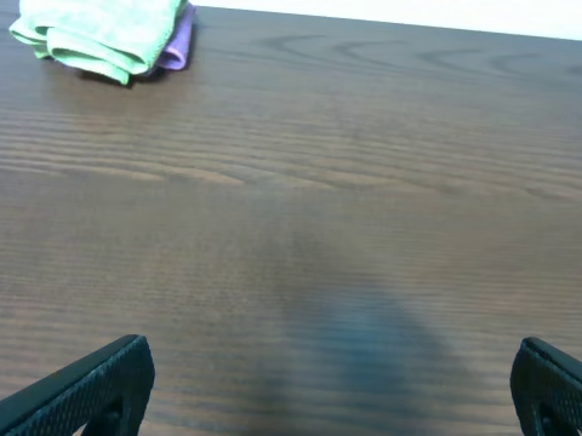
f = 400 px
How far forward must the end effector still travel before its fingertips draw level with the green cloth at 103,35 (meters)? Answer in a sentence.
The forward distance from the fingertips along the gripper's pointing direction to the green cloth at 103,35 is 0.321 m.
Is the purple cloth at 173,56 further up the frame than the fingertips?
Yes.
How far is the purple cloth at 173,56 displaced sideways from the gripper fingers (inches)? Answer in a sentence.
The lateral move that lines the hand up with the purple cloth at 173,56 is 6.4 in left.
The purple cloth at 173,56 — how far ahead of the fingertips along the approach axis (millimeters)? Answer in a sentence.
The approach depth from the fingertips to the purple cloth at 173,56 is about 366 mm.
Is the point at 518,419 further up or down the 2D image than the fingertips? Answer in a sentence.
The point at 518,419 is further down in the 2D image.
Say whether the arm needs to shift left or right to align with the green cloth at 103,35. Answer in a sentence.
From the hand's current position, the green cloth at 103,35 is to the left.
